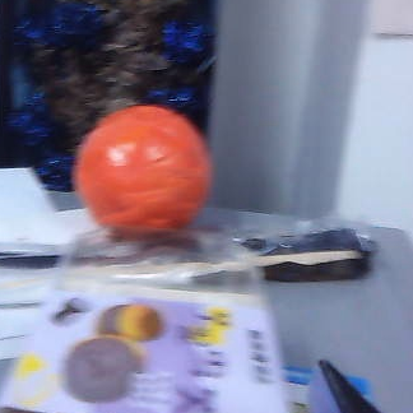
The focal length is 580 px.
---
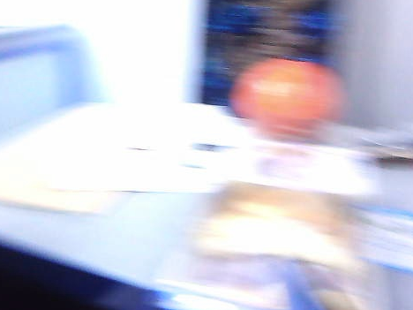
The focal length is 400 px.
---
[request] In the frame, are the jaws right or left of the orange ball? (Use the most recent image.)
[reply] left
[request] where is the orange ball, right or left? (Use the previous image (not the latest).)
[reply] left
